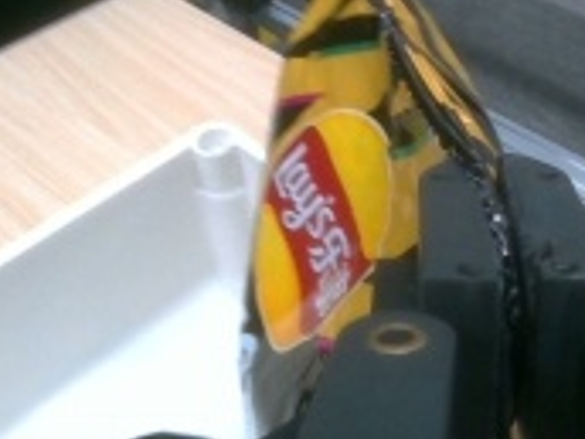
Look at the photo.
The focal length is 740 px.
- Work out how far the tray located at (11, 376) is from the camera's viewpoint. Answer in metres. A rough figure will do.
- 0.31 m
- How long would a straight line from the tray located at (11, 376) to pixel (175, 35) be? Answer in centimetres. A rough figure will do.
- 27 cm
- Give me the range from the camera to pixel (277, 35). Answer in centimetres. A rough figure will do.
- 154 cm
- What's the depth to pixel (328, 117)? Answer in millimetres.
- 145 mm
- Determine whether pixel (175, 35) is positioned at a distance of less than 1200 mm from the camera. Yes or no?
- yes
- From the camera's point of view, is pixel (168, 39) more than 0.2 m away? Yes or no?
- yes
